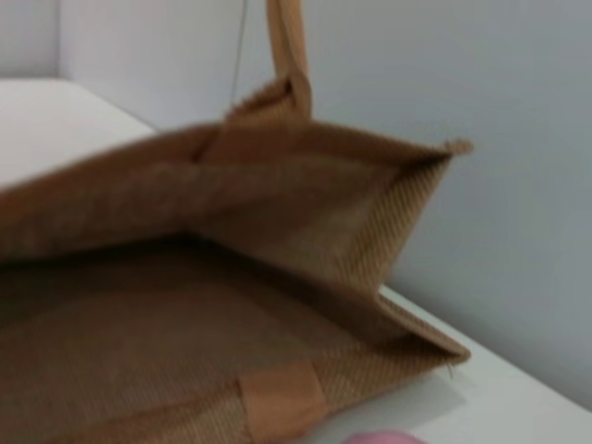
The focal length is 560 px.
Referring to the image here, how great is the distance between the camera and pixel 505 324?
400mm

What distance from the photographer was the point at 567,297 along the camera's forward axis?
14.47 inches

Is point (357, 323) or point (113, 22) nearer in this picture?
point (357, 323)

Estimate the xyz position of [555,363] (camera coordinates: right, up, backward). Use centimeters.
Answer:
(17.1, -9.5, -38.3)

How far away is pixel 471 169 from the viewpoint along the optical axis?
39.3 cm

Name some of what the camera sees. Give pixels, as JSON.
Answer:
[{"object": "handbag", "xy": [186, 306]}]

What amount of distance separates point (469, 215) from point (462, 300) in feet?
0.212

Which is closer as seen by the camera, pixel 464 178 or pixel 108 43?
pixel 464 178

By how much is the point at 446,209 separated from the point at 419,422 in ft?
0.523

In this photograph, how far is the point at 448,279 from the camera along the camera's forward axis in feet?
1.384

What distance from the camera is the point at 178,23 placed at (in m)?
0.558

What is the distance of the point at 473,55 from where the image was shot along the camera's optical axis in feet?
1.230

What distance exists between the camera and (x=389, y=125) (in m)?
0.428

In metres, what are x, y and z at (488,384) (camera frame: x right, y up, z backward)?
(0.118, -0.102, -0.357)

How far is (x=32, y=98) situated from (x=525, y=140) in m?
0.555

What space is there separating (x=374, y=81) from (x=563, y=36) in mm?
136

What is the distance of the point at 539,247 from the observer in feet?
1.224
